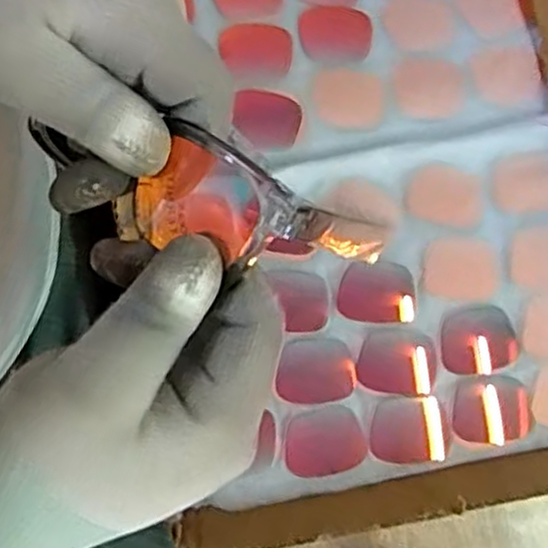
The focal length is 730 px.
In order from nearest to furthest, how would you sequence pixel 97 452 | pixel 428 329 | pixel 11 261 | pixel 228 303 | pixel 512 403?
1. pixel 97 452
2. pixel 228 303
3. pixel 11 261
4. pixel 428 329
5. pixel 512 403

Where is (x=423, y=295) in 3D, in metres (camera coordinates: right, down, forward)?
(0.096, 0.013, 0.480)

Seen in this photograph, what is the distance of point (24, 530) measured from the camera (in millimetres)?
231

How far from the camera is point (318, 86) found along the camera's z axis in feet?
1.616

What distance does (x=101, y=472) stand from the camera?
0.726 ft

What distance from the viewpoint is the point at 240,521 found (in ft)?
1.427

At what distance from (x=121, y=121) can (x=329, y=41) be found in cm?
29.2

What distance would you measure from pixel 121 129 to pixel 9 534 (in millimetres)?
133

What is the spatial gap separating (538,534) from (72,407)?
371 millimetres

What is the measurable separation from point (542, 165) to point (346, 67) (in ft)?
0.473

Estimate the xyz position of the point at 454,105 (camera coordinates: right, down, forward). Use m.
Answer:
(0.123, -0.116, 0.498)

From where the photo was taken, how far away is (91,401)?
21.9 cm

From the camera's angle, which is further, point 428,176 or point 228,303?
point 428,176

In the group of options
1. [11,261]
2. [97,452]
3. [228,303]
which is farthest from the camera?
[11,261]

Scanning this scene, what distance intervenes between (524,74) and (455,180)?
0.089m

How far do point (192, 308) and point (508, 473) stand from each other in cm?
30.0

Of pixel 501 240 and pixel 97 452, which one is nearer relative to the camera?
pixel 97 452

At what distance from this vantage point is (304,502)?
0.446m

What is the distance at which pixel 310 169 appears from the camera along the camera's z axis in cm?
47.6

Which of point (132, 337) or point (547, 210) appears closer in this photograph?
point (132, 337)

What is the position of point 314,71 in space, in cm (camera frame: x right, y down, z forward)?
(2.8, -13.9, 49.2)

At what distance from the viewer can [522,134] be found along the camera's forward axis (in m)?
0.493

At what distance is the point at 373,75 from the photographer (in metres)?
0.489
